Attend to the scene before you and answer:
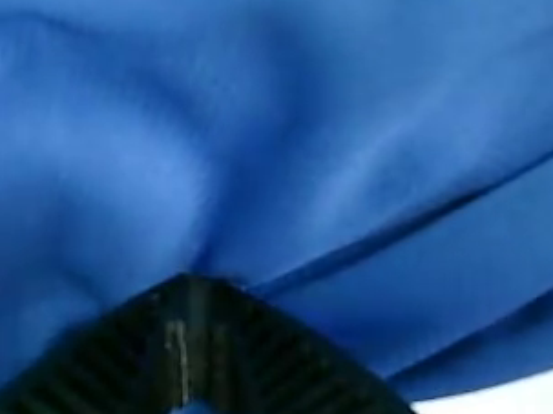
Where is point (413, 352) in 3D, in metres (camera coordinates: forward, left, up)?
(0.126, -0.021, -0.022)

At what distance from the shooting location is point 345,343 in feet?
0.415

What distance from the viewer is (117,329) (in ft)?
0.367

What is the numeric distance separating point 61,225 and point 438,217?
0.055 metres

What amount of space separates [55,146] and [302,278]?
42mm

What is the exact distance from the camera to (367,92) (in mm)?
112

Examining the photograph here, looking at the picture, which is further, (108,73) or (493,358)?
(493,358)

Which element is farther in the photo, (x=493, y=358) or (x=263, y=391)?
(x=493, y=358)

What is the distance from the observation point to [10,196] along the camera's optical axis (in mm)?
110

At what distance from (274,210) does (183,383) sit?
0.028m

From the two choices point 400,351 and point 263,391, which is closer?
point 263,391

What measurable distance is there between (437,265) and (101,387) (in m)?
0.052

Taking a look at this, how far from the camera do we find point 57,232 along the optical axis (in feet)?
0.373

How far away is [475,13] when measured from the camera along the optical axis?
0.360 feet

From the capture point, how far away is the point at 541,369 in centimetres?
12.6

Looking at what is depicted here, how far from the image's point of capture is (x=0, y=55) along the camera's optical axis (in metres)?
0.103

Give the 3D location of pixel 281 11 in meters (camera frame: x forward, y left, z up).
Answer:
(0.106, -0.001, 0.025)

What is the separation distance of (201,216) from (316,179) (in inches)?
0.67

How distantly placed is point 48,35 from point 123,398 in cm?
4.6

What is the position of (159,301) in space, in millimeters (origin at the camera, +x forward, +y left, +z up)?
(117, 17, -13)

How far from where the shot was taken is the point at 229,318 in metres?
0.115
